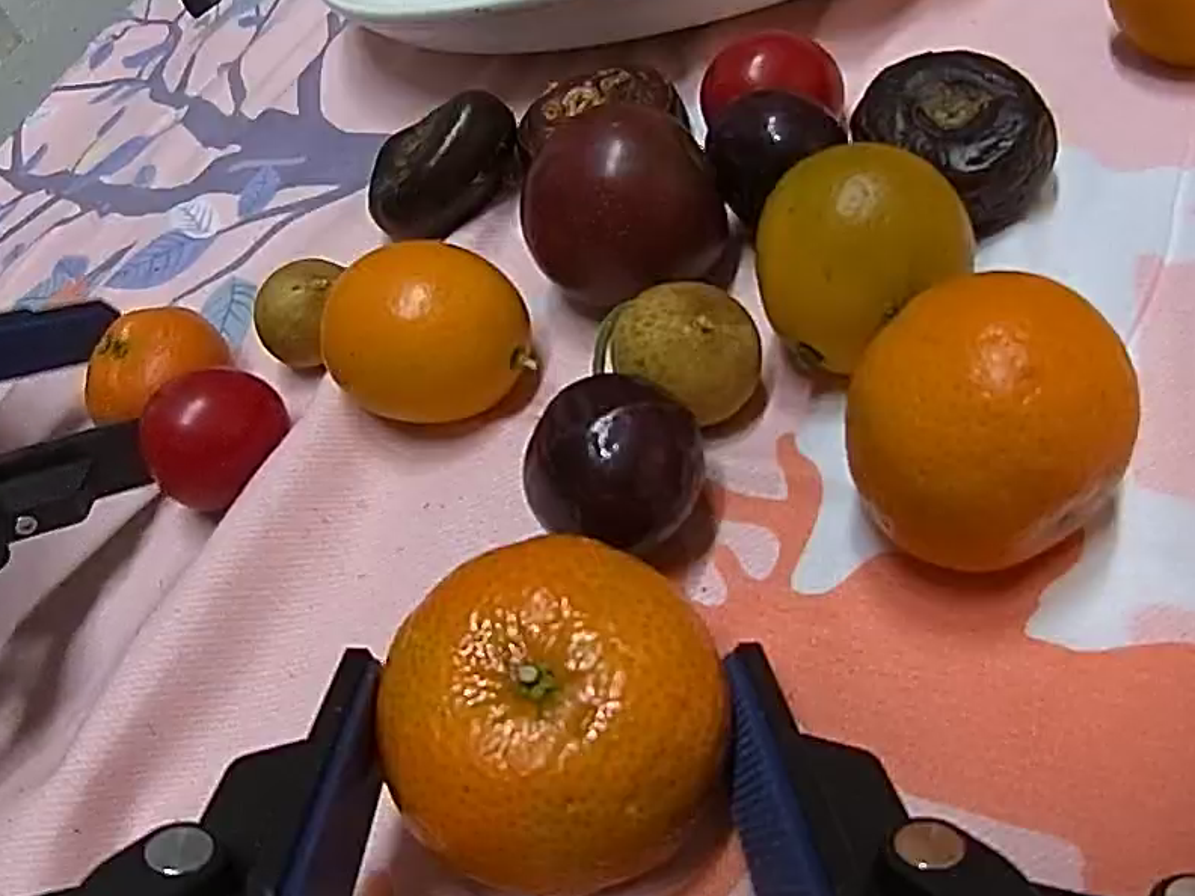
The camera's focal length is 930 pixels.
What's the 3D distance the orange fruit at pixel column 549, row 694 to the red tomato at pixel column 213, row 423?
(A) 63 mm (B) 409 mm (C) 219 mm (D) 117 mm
(D)

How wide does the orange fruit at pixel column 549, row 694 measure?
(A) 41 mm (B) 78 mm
(A)

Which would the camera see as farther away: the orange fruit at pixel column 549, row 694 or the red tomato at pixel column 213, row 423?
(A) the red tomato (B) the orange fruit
(A)

